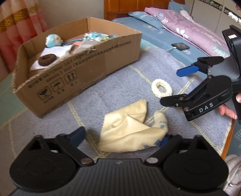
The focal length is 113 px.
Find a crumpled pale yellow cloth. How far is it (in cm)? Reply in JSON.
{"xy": [129, 131], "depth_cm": 14.3}
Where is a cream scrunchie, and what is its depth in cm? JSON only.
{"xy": [162, 89], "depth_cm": 21.3}
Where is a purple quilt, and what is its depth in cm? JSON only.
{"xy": [188, 28], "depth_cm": 63.0}
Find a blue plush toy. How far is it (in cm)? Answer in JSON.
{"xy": [53, 40], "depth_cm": 25.1}
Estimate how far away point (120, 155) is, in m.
0.14
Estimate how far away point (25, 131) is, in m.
0.14
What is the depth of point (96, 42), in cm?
23.7
